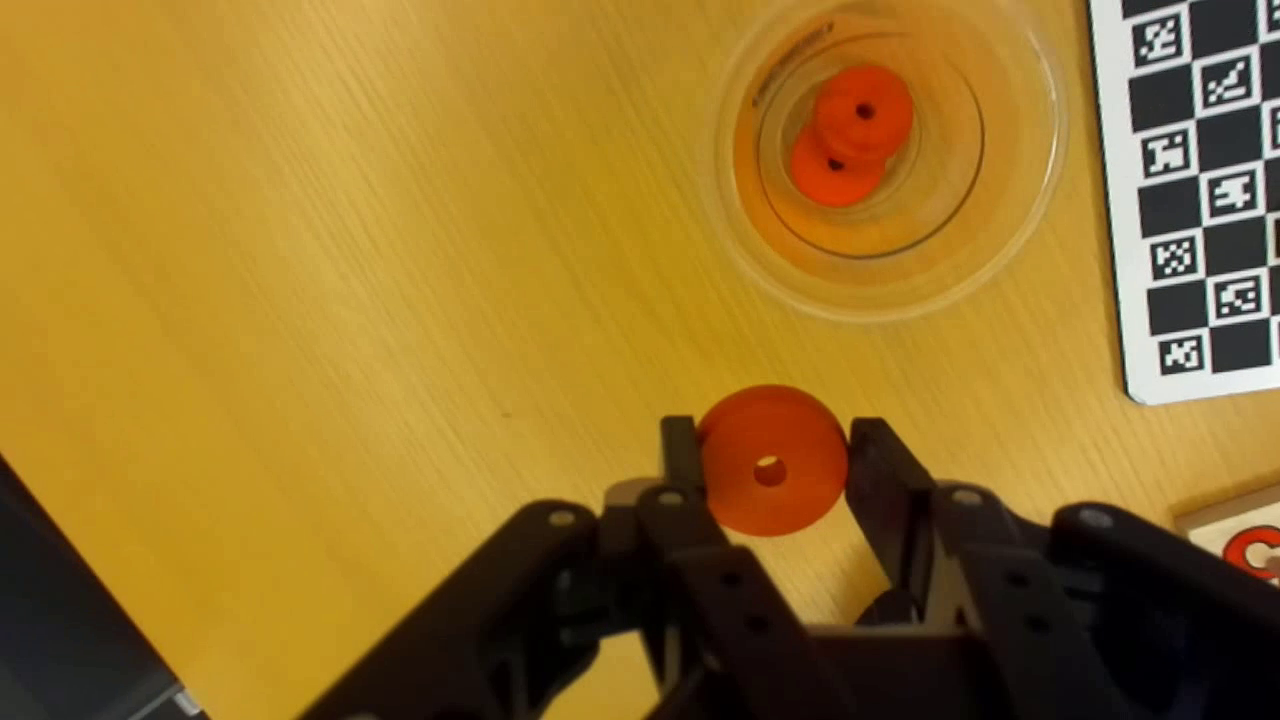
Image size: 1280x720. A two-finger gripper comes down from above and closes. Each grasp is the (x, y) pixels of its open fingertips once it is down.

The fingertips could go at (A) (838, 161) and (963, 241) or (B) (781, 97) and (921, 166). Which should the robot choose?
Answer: B

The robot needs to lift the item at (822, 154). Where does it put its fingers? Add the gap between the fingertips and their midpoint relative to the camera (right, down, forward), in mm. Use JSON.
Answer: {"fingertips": [[781, 104], [913, 174]], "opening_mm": 60, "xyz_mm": [82, -90, 294]}

